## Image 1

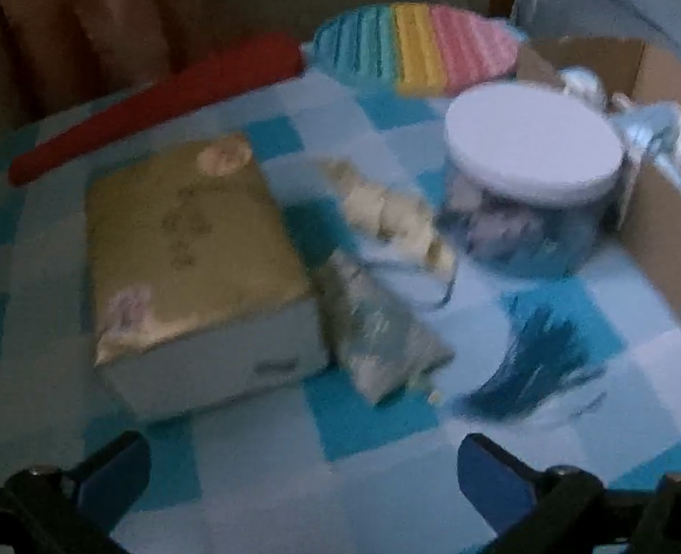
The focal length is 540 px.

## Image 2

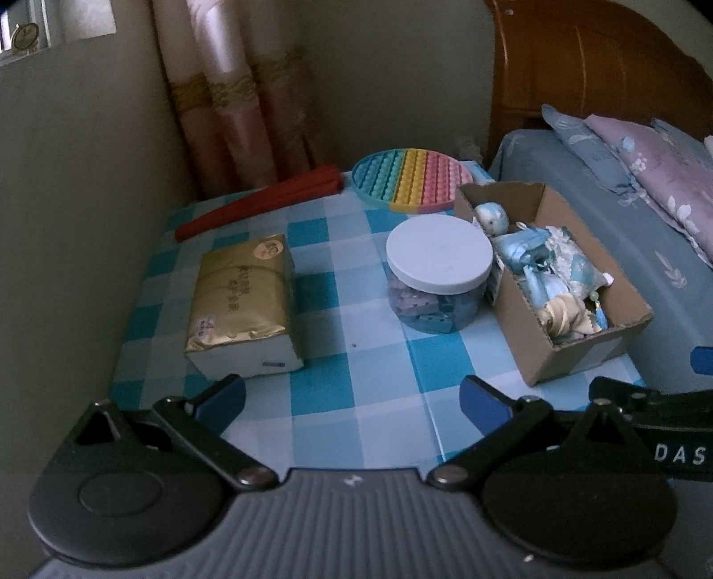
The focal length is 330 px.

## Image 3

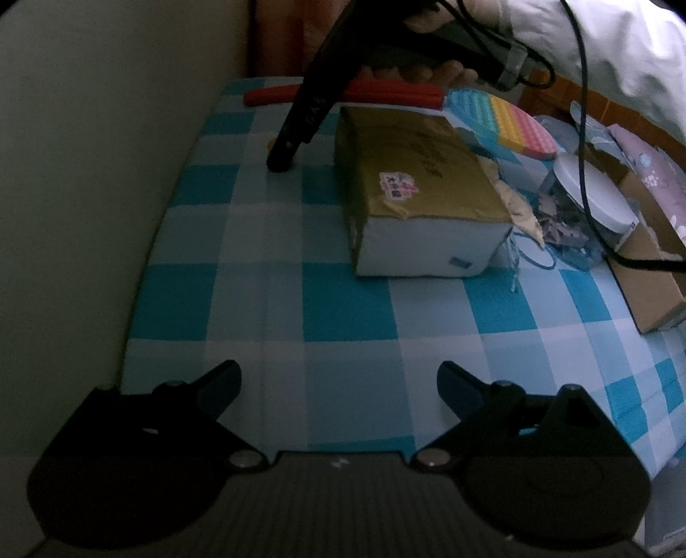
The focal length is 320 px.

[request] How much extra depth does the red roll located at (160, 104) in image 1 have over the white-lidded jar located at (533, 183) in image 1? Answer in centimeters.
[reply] Roughly 18.1 cm.
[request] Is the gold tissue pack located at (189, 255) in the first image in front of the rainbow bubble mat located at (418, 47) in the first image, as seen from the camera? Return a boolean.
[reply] True
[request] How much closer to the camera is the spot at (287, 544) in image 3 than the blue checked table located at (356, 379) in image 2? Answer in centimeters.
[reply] 24.7 cm.
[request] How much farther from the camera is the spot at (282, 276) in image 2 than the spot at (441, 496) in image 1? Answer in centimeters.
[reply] 8.7 cm.
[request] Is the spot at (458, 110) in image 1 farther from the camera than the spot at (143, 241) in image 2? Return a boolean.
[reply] False
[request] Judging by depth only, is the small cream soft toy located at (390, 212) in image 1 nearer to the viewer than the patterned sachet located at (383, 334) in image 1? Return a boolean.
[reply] False
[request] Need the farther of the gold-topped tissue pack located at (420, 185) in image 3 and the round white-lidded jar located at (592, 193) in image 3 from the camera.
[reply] The round white-lidded jar.
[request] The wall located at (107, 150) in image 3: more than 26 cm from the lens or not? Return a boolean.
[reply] False
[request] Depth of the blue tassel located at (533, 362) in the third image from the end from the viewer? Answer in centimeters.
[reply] Roughly 24.3 cm.
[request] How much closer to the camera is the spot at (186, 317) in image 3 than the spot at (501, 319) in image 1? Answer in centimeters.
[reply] 9.1 cm.
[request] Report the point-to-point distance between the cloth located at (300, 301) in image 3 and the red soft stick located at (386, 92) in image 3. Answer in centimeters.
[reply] Roughly 32.4 cm.
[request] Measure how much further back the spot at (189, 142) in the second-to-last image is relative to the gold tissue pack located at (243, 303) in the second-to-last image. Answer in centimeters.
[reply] Roughly 28.8 cm.
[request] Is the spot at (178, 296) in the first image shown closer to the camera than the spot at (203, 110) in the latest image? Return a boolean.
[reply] True
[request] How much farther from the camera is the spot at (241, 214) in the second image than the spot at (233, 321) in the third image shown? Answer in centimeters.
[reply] 28.9 cm.
